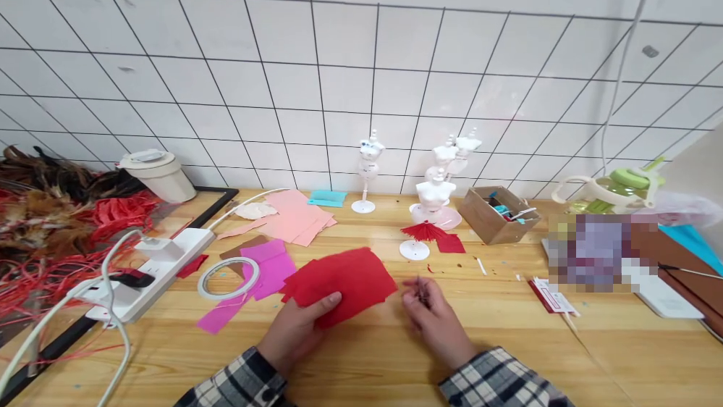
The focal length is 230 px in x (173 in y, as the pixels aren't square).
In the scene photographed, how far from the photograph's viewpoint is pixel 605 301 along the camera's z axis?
381 millimetres

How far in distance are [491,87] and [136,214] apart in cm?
79.2

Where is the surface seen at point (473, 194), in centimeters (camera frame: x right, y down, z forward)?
(26.8, -2.7, 52.4)

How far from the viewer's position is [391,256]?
467mm

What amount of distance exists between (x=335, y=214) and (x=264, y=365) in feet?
1.235

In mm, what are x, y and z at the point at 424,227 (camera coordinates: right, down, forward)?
(109, 54, 384)

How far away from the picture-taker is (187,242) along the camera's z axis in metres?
0.444

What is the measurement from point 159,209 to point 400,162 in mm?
620

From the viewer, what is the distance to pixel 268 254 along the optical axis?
459 millimetres

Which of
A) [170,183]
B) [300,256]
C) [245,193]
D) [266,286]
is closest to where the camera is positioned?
[266,286]

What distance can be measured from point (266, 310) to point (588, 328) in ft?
1.697

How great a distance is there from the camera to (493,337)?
34.0cm

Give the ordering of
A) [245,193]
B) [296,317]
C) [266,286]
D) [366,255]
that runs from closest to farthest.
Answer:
[296,317]
[366,255]
[266,286]
[245,193]

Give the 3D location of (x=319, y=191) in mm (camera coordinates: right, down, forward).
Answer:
(-119, -45, 654)

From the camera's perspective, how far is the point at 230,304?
0.375 metres

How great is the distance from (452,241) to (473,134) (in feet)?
1.019

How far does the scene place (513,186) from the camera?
2.242 ft

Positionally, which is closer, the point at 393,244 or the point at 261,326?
the point at 261,326

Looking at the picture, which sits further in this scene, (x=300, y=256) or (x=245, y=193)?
(x=245, y=193)

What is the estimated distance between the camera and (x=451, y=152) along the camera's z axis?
1.423 ft

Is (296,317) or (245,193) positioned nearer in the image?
(296,317)

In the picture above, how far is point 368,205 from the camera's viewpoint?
0.604m

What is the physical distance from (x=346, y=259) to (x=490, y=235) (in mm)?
343
